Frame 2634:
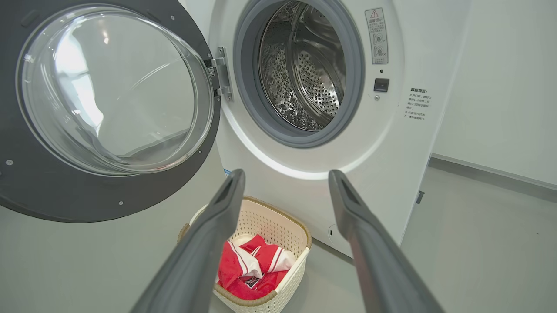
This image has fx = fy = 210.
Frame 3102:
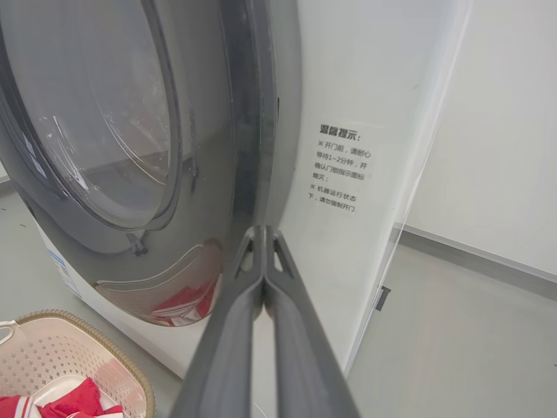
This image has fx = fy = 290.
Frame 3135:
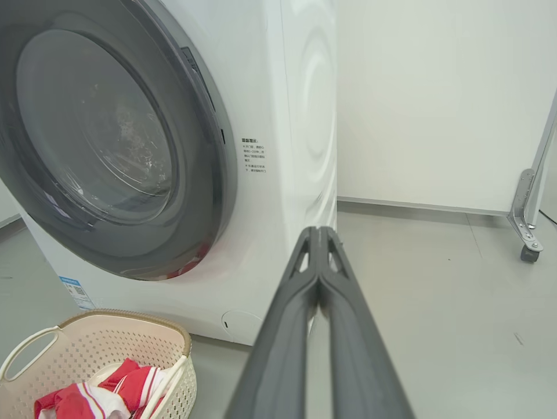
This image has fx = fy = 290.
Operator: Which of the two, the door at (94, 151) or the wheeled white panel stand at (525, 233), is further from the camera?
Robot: The wheeled white panel stand
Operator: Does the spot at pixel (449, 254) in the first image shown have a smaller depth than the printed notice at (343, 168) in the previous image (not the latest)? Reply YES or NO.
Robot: NO
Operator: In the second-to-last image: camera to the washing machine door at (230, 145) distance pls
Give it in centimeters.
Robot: 14.7cm
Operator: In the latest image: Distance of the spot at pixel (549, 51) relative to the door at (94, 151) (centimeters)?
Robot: 97.1cm
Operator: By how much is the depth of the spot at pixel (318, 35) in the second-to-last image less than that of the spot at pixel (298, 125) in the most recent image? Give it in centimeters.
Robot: 28.8cm
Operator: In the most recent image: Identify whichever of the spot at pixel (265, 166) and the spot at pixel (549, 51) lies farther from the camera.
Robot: The spot at pixel (549, 51)
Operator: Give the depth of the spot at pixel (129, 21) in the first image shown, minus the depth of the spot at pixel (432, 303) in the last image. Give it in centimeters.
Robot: -28.3cm
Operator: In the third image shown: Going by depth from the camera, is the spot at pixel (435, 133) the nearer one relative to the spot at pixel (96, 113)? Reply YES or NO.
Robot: NO
